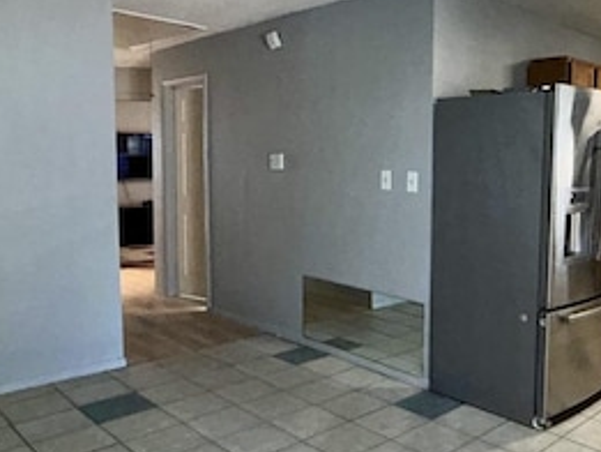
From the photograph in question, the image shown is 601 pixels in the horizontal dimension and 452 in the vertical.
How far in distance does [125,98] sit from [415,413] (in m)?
7.77

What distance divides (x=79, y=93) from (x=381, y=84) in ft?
6.06

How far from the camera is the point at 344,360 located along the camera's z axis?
4.12 m

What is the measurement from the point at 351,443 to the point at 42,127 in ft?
8.50

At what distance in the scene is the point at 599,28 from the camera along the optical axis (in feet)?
13.4

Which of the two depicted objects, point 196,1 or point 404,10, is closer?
point 404,10

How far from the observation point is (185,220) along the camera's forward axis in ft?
20.6

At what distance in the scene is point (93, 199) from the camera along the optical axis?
410 centimetres

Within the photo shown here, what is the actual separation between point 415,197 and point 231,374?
5.42ft

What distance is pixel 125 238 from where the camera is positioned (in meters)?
9.77

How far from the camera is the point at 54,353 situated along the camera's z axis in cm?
407

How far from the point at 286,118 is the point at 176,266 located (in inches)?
97.9

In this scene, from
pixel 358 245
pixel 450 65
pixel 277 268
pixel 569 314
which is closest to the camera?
pixel 569 314

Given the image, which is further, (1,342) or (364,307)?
(364,307)

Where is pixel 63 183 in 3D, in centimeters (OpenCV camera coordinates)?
(-135, -27, 401)

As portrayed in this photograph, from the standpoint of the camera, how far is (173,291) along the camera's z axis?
6448 millimetres

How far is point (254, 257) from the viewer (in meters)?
5.04

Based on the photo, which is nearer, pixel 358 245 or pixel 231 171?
pixel 358 245

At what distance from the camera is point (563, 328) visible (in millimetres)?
2853

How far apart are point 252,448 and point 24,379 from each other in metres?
1.71

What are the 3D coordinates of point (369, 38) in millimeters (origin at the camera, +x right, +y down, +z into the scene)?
(480, -1216, 3731)

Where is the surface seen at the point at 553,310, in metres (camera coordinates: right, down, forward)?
(1.33, 0.45, 2.83)

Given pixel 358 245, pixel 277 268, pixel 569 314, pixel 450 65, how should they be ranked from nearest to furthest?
pixel 569 314 < pixel 450 65 < pixel 358 245 < pixel 277 268
